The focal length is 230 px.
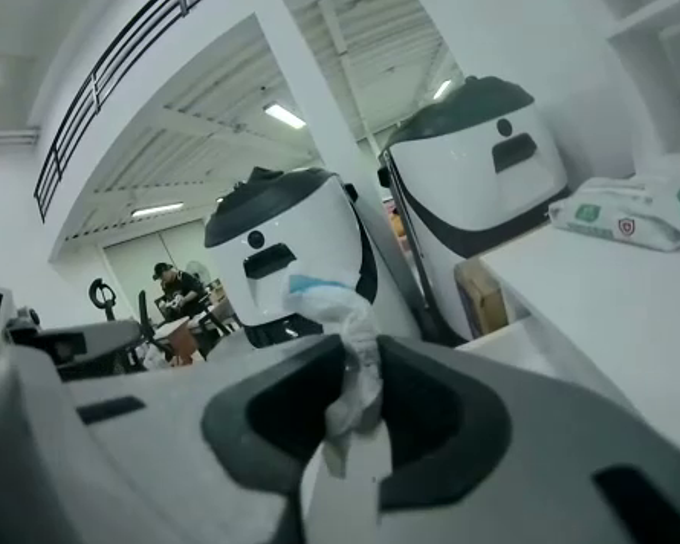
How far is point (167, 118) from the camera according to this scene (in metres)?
1.685

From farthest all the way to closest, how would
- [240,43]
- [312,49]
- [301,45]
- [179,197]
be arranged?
[179,197], [312,49], [240,43], [301,45]

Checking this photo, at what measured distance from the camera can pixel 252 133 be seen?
2971 mm

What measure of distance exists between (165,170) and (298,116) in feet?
6.797

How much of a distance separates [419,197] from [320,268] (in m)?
0.380

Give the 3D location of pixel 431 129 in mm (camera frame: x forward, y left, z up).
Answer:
(511, -243, 380)

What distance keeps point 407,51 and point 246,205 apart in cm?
353.8

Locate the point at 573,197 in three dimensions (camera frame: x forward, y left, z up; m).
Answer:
(0.189, -0.286, 0.078)

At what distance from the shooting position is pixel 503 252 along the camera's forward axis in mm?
275

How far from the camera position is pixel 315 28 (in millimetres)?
1412

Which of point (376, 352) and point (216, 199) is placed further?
point (216, 199)

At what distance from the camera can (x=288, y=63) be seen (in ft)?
3.343

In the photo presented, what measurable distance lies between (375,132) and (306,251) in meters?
4.445

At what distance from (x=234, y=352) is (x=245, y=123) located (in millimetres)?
2953

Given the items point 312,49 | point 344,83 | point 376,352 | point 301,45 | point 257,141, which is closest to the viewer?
point 376,352

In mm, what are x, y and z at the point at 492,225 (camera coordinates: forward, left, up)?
(536, -414, 114)

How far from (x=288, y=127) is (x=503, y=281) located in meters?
4.114

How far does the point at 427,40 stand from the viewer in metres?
2.062

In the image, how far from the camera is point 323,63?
2020mm

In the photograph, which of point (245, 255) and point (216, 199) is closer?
point (245, 255)

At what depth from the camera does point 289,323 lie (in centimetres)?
72.3

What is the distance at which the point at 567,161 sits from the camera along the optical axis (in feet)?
1.742

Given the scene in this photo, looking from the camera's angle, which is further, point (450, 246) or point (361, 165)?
point (361, 165)
